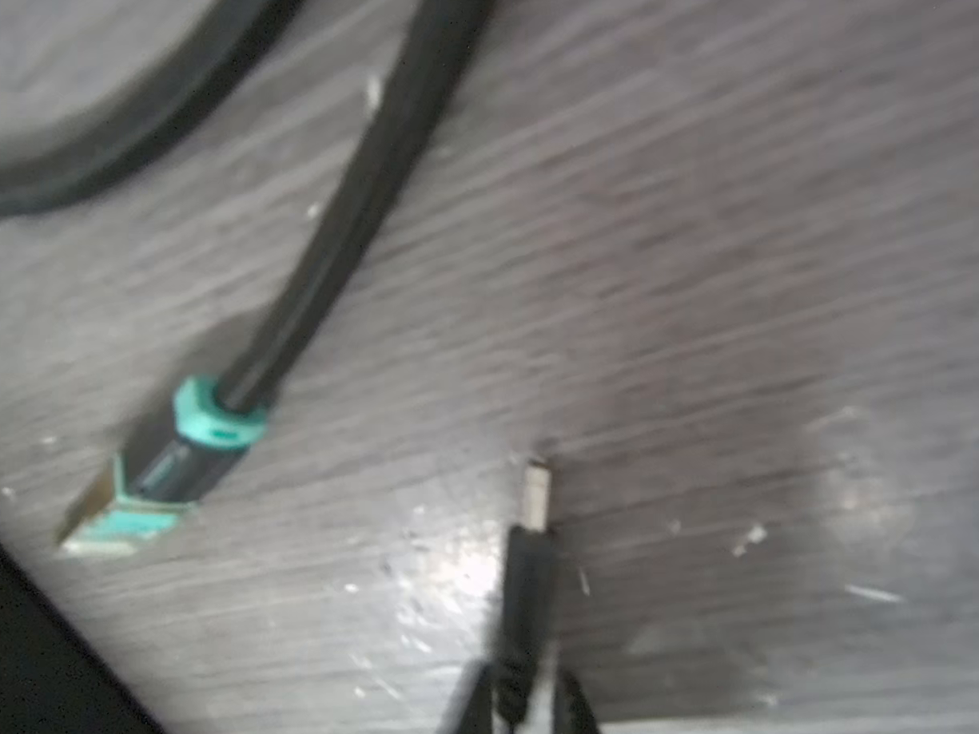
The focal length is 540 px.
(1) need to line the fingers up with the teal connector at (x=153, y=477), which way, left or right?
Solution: left
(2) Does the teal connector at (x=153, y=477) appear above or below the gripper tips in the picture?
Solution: above
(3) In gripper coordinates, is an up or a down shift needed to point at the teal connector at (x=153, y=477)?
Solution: up
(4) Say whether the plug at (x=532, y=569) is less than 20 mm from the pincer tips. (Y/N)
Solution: N
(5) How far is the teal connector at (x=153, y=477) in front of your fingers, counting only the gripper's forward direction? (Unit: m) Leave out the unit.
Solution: 0.006
